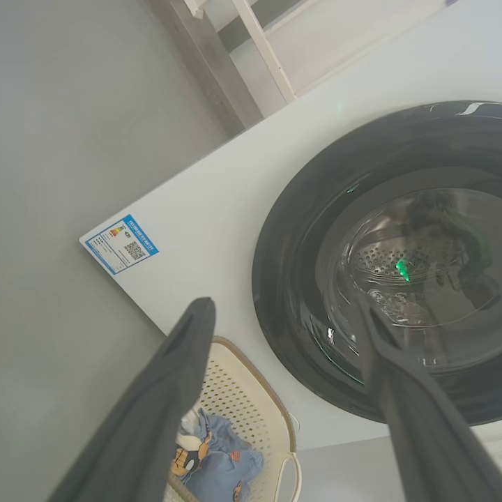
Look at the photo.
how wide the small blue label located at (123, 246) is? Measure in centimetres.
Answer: 6.6 centimetres.
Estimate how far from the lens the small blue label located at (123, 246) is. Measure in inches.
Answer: 20.3 inches.
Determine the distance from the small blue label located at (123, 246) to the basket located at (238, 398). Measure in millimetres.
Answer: 337 millimetres.
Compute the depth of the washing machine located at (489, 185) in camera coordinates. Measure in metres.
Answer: 0.394 metres.
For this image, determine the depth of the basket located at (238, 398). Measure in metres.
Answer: 0.636 metres.
